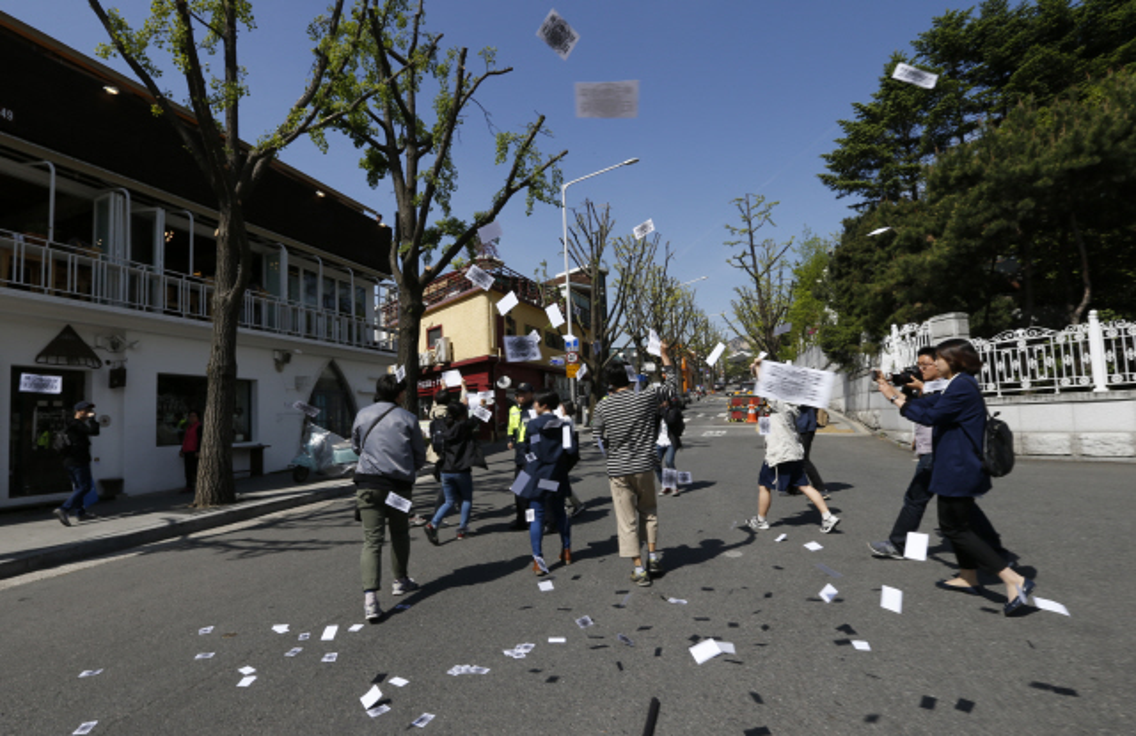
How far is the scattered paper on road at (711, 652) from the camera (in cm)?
347.2
